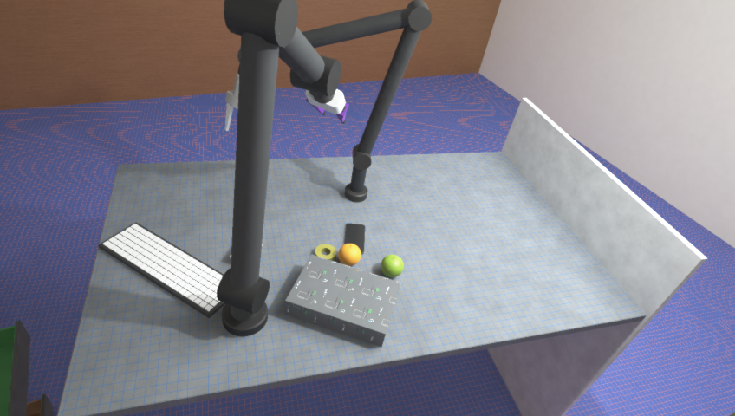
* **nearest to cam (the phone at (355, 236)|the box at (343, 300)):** box
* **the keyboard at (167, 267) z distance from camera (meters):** 1.27
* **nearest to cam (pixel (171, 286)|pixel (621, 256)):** pixel (171, 286)
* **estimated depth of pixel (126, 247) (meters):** 1.30
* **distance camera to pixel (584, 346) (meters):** 1.68
